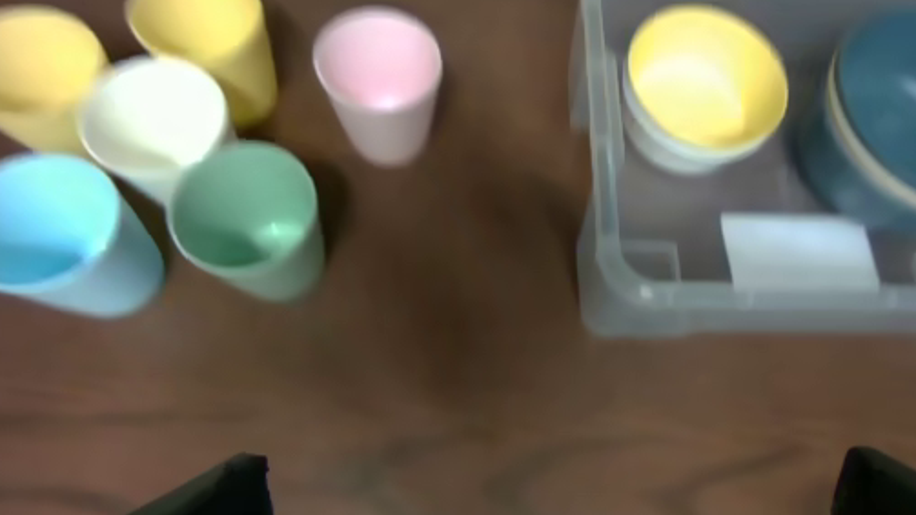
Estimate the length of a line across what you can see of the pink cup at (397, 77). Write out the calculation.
Real size ≈ 7.5 cm
Opposite edges: (336, 108), (440, 56)
Apparent size = √((440 - 336)² + (108 - 56)²) = 116 px
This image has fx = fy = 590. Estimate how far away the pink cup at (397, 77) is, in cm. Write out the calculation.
Depth = focal length · real size / apparent size = 590 · 7.5 / 116 = 38.1 cm
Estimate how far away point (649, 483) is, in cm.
38.3
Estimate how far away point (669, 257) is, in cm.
44.0
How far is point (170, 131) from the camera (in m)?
0.383
